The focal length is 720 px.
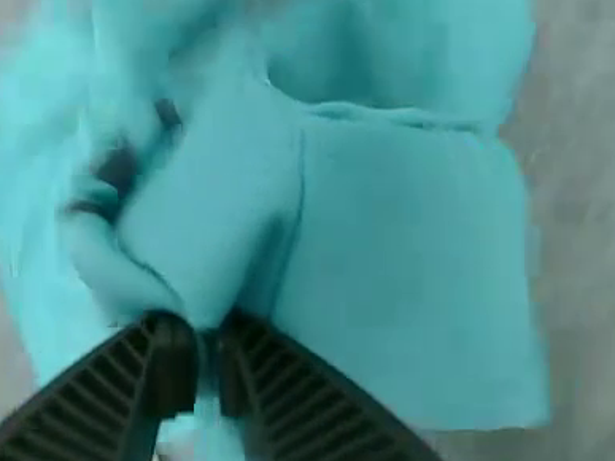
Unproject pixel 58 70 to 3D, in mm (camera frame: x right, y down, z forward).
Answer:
(-92, -59, 256)

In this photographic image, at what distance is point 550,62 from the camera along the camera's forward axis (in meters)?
0.253

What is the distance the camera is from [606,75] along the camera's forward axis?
25.2cm

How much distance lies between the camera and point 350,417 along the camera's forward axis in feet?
0.335

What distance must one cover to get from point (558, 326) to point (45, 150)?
190mm

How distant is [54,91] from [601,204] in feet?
0.644

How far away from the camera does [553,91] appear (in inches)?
9.99

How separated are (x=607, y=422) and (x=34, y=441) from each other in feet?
0.721

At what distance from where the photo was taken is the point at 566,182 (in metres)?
0.255

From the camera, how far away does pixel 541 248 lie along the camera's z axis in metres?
0.257

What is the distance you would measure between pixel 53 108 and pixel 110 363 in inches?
6.68

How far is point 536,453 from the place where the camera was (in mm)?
261

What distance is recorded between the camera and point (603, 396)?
0.848ft

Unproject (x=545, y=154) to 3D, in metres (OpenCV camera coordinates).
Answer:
(0.081, -0.026, 0.255)

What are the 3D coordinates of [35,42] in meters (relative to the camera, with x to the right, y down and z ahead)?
(-0.103, -0.071, 0.262)

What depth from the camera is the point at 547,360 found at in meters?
0.259
